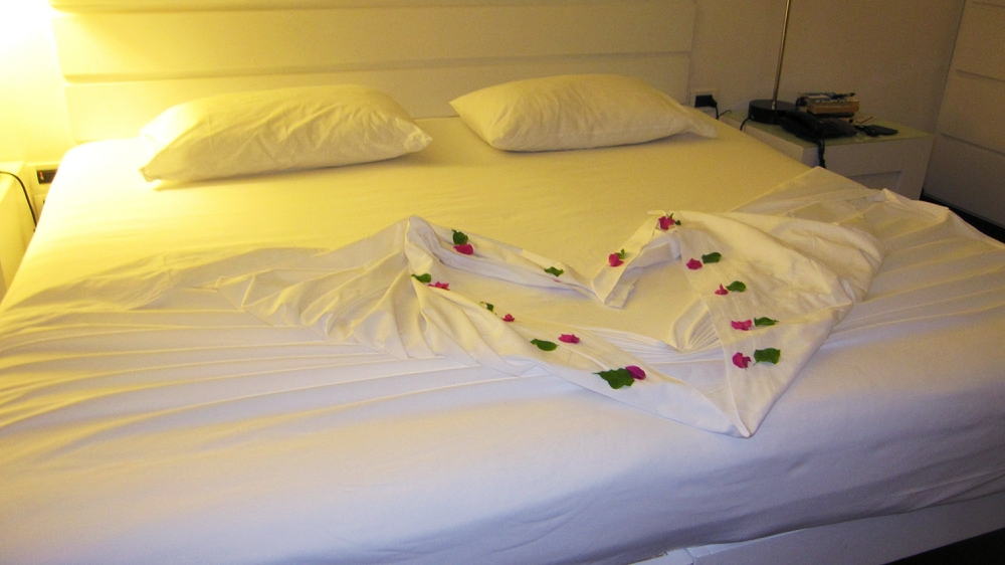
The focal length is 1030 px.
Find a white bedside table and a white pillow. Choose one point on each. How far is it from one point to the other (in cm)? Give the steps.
White bedside table: at (856, 154), depth ≈ 264.6 cm
White pillow: at (278, 133), depth ≈ 219.1 cm
Offset in the image plane ≈ 138.4 cm
Depth offset = 264.6 - 219.1 = 45.5 cm
Total distance = √(offset in the image plane² + depth offset²) = √(138.4² + 45.5²) = 145.7 cm
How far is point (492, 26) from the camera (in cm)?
258.9
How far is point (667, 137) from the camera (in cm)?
251.2
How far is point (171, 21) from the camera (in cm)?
236.1
